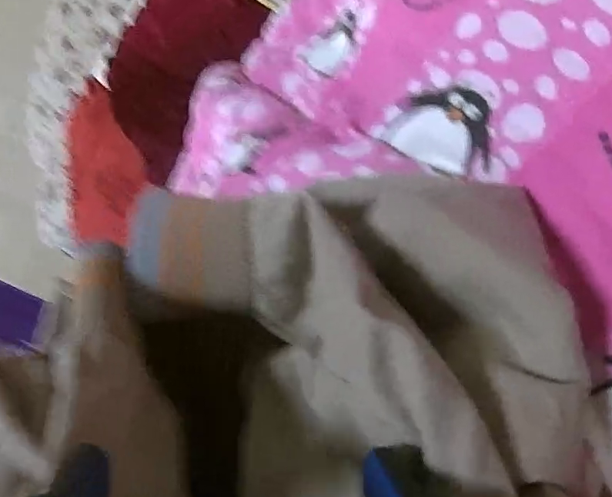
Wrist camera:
Do you think point x=101, y=149 or point x=544, y=422 is closer to the camera?
=> point x=544, y=422
Is distance camera to point x=225, y=50 smaller than 50 in? Write 1 for yes and 0 for no.
=> 1
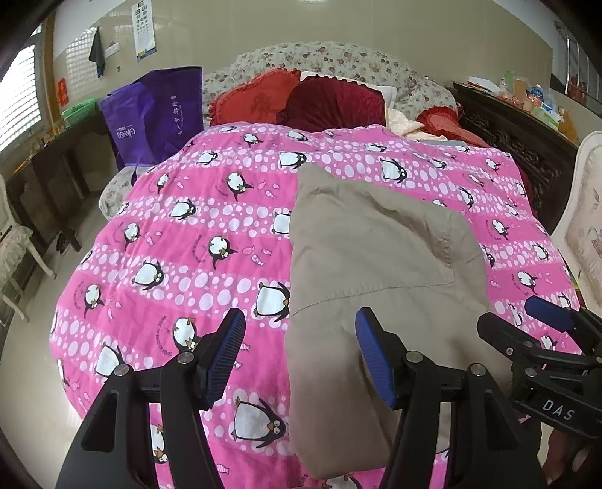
Do you think point x=321, y=228 or point x=476, y=137 is closer to the camera?
=> point x=321, y=228
Is distance camera to point x=491, y=178 smaller than 40 in? Write 1 for yes and 0 for no.
=> 1
